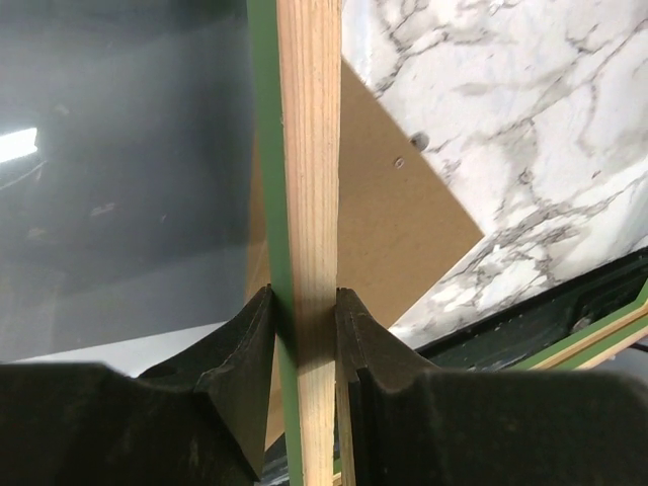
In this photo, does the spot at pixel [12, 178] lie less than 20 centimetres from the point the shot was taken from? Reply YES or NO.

YES

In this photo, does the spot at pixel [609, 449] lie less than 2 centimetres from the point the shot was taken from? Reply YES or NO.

NO

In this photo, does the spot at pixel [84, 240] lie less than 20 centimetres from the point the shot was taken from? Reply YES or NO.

YES

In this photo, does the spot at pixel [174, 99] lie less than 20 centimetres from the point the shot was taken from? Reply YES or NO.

YES

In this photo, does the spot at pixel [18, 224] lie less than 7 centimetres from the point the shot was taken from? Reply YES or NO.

NO

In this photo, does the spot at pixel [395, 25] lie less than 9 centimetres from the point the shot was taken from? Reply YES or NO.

NO

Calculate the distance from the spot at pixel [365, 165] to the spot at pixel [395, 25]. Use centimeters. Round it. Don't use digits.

five centimetres

